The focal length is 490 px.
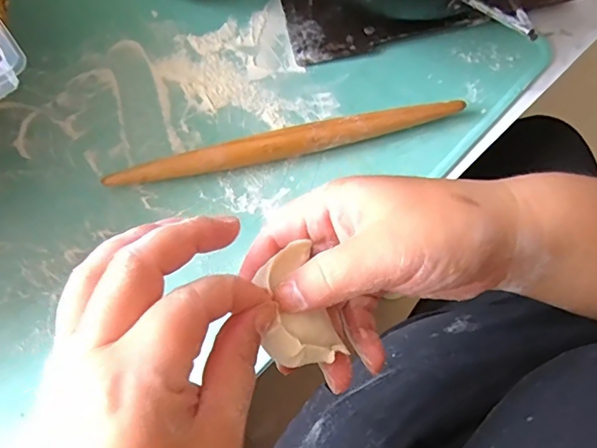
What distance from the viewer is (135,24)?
50.6 cm

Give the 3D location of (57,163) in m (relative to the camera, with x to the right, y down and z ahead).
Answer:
(-0.223, -0.056, 0.454)

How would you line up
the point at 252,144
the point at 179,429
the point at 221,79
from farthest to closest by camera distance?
the point at 221,79
the point at 252,144
the point at 179,429

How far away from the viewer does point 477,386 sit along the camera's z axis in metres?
0.298

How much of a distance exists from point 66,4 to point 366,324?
486 mm

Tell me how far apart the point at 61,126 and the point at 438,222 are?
0.402 meters

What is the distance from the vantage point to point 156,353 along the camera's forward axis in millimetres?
154

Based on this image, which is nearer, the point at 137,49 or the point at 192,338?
the point at 192,338

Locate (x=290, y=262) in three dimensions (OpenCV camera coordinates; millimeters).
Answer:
(-3, 17, 215)

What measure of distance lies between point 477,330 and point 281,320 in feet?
0.674

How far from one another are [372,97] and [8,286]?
36.7 centimetres

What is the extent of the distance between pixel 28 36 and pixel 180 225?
0.441 m

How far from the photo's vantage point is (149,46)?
49.6cm

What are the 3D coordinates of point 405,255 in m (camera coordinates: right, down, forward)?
(0.041, 0.012, 0.186)

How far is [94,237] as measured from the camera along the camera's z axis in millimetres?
426

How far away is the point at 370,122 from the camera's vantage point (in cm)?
43.6

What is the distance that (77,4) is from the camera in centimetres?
51.9

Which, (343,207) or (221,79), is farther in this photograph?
(221,79)

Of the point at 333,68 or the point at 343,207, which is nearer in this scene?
the point at 343,207

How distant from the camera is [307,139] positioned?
0.433 meters

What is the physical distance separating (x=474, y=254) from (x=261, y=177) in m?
0.277

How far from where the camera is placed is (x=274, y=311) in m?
0.198

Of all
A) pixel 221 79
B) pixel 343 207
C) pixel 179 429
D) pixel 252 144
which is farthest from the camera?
pixel 221 79
